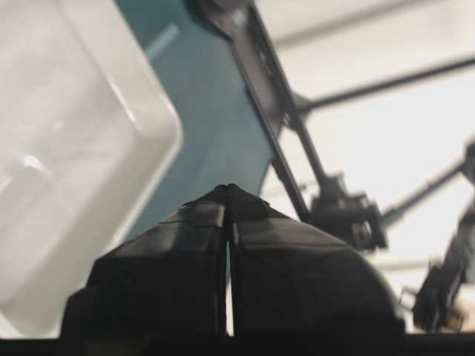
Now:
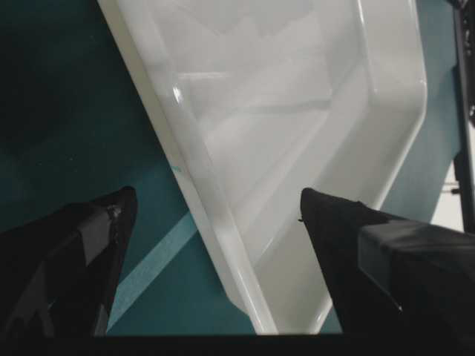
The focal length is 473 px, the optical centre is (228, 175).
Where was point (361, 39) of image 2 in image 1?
[112, 91]
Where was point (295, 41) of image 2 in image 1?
[29, 109]
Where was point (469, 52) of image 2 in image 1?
[270, 72]
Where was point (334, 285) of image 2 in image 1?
on the gripper
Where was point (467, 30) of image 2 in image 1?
[262, 54]
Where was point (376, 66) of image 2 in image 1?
[132, 109]
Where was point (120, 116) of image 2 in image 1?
out of view
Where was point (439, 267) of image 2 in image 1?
on the gripper
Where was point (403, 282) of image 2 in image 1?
on the gripper
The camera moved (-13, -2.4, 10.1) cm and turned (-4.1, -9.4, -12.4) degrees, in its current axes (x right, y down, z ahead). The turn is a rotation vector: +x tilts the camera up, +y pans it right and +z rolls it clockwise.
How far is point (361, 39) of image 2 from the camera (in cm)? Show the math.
In image 1: (112, 91)
Lens distortion: small
Corrected for the turn = (112, 91) rotated by (4.1, 9.4, 12.4) degrees = (214, 43)
Parallax in x = 214 - 361 = -147 px
Pixels from centre = 214 - 228 = -14 px
Depth = (focal length × move right - pixels from centre × move ahead) / parallax = (473 × (-13) - (-14) × 10.1) / (-147) = (-6149 - (-141.4)) / (-147) = -6007.6 / (-147) = 40.9 cm
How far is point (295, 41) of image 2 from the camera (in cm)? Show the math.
In image 1: (29, 109)
Lens distortion: small
Corrected for the turn = (29, 109) rotated by (4.1, 9.4, 12.4) degrees = (134, 47)
Parallax in x = 134 - 295 = -161 px
Pixels from centre = 134 - 228 = -94 px
Depth = (focal length × move right - pixels from centre × move ahead) / parallax = (473 × (-13) - (-94) × 10.1) / (-161) = (-6149 - (-949.4)) / (-161) = -5199.6 / (-161) = 32.3 cm
